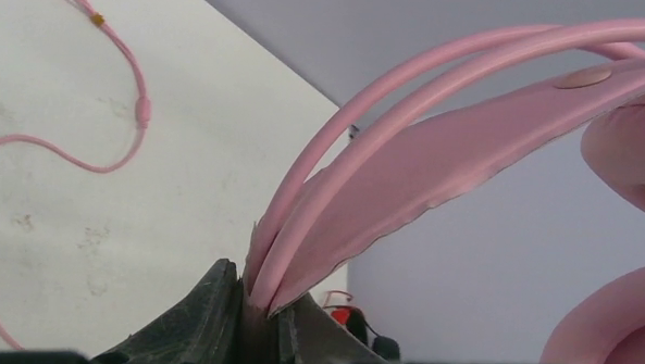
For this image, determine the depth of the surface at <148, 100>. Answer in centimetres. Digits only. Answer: 51.7
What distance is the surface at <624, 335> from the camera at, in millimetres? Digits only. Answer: 196
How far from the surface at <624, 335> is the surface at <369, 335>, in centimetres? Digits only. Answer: 67.7
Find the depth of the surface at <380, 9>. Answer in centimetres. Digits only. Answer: 67.0
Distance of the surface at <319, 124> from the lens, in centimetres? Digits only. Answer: 85.7
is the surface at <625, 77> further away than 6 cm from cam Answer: yes
